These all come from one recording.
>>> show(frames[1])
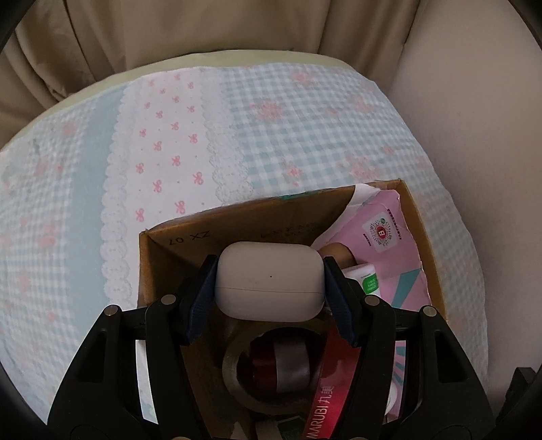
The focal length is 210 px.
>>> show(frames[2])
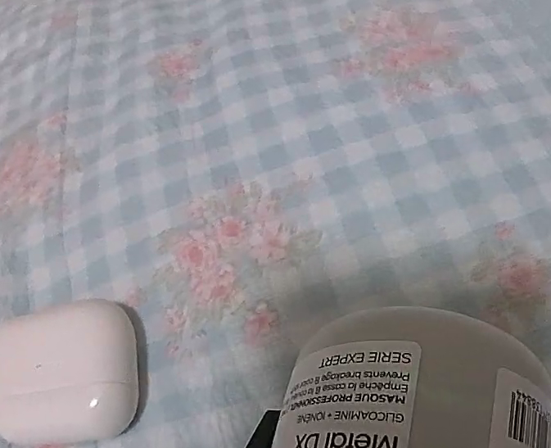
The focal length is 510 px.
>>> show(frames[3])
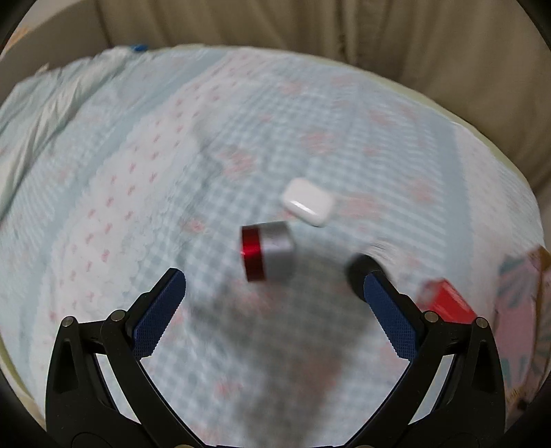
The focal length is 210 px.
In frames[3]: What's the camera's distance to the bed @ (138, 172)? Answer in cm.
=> 25.3
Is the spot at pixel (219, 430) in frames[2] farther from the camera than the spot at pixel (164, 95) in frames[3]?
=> No
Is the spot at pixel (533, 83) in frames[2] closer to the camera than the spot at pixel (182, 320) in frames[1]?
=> No
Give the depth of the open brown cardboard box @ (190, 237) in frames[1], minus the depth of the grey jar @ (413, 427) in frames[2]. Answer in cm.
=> 3.7
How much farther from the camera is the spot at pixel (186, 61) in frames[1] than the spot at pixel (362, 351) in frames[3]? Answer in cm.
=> 14.3
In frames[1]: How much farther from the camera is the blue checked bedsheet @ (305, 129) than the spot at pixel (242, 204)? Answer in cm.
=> 16.1
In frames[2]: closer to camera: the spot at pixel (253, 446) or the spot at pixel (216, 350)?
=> spot at pixel (253, 446)
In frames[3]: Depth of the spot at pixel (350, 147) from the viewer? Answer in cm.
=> 28.8
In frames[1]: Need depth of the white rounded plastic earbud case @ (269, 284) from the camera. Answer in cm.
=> 9.8
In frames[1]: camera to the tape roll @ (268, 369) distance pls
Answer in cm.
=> 11.6
